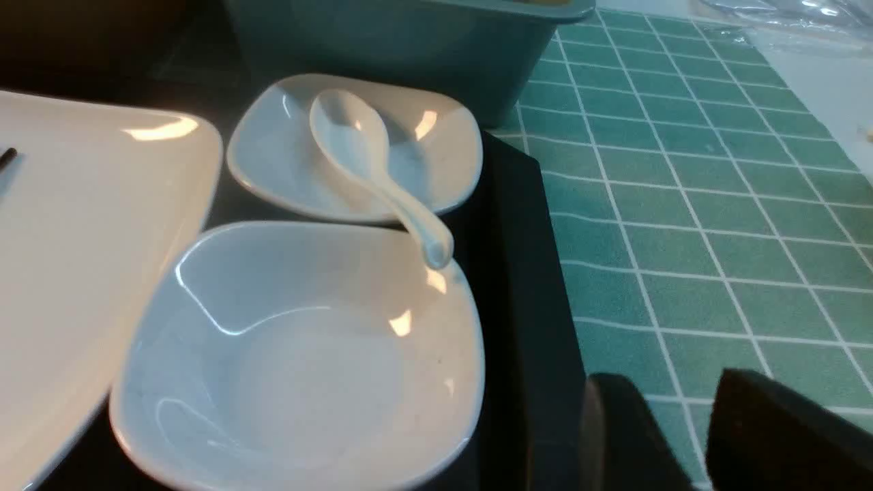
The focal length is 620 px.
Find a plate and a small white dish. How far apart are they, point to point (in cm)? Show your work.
Plate: pixel (110, 178), depth ≈ 31.3 cm
Small white dish: pixel (301, 380), depth ≈ 24.5 cm
Offset in the image plane ≈ 14.3 cm
Depth offset = 31.3 - 24.5 = 6.8 cm
Total distance = sqrt(offset in the image plane^2 + depth offset^2) = sqrt(14.3^2 + 6.8^2) = 15.8 cm
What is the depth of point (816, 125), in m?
0.488
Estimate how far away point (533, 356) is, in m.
0.233
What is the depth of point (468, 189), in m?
0.299
